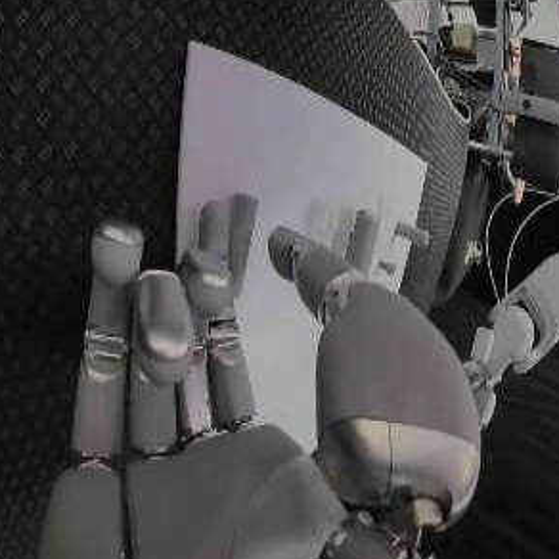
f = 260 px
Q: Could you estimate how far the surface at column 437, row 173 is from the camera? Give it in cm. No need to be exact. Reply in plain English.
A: It's about 41 cm away.
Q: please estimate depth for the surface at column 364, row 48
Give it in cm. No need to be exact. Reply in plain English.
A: The surface at column 364, row 48 sits about 19 cm away.
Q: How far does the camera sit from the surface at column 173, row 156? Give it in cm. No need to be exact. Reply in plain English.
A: It's roughly 12 cm from the lens.
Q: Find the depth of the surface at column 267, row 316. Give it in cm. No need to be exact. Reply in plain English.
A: It's about 21 cm away.
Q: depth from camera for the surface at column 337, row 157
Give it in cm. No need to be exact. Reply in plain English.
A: Depth: 20 cm.
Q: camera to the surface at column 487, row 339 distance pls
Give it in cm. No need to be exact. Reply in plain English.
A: Estimated at 35 cm.
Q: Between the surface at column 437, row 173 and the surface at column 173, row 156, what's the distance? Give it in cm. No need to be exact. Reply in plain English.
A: I get 46 cm.
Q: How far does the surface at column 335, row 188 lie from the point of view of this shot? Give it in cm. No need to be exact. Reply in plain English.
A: I'd estimate 21 cm.
